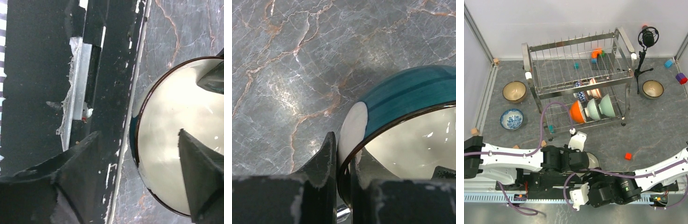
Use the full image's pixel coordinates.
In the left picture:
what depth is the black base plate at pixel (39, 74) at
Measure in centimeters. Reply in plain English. Looking through the camera, the black base plate at pixel (39, 74) is about 16.7 centimeters away.
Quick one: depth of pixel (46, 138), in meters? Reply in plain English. The z-distance from the camera to pixel (46, 138) is 0.182 meters.
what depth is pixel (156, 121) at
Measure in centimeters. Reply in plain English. The depth of pixel (156, 121) is 15.8 centimeters.
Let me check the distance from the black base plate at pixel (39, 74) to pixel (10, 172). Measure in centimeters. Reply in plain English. The real-world distance between the black base plate at pixel (39, 74) and pixel (10, 172) is approximately 8.3 centimeters.
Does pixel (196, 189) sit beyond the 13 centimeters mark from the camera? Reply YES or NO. NO
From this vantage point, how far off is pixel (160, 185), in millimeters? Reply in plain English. Pixel (160, 185) sits 141 millimeters from the camera.
